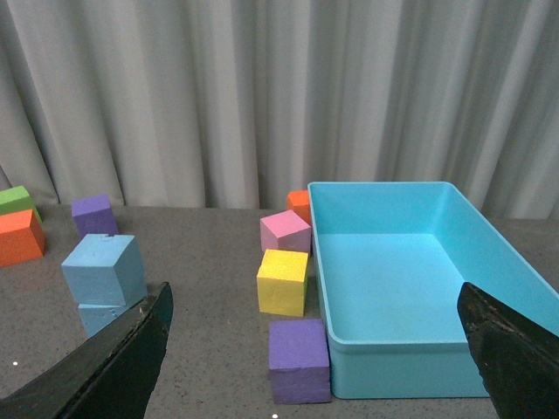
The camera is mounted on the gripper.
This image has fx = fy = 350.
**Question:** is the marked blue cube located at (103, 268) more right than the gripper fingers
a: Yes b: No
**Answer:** b

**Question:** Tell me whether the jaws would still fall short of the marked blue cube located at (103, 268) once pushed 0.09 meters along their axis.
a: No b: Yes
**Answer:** b

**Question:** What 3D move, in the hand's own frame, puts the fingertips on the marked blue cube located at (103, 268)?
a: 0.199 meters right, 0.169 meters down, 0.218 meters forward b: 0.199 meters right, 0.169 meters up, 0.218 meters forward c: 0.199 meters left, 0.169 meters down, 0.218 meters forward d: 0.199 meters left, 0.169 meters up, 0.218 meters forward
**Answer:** c

